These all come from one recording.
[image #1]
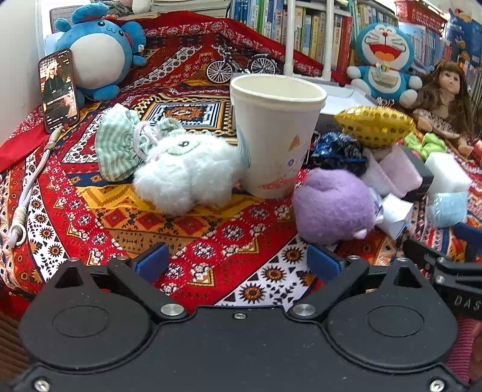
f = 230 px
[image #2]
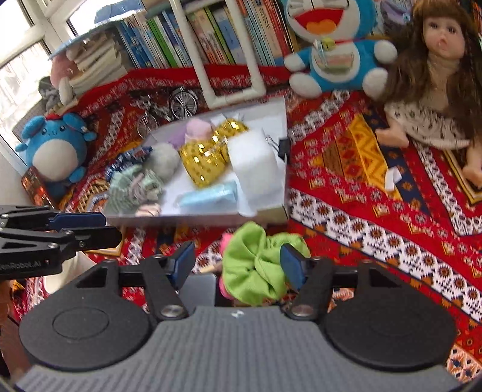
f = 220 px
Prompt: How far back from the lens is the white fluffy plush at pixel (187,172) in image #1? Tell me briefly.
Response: 174 mm.

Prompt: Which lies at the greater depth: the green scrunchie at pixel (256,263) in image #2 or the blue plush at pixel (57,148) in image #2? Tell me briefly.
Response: Farther: the blue plush

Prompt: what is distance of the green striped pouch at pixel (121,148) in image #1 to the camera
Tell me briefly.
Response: Looks like 188 mm.

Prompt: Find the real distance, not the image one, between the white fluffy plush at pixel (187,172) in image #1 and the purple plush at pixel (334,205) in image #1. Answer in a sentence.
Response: I'd say 116 mm.

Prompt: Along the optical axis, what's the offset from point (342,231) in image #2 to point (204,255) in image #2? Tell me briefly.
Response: About 40 mm.

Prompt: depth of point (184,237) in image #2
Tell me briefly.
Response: Close to 281 mm.

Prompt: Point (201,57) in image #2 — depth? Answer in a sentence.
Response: I'd estimate 453 mm.

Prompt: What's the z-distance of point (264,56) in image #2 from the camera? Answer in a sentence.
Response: I'd say 436 mm.

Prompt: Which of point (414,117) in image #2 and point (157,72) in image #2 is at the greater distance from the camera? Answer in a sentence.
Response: It's point (157,72) in image #2.

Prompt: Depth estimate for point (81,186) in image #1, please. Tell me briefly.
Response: Close to 201 mm.

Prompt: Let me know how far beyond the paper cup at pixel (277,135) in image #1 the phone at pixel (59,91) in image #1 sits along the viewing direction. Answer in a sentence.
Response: The phone at pixel (59,91) in image #1 is farther by 134 mm.

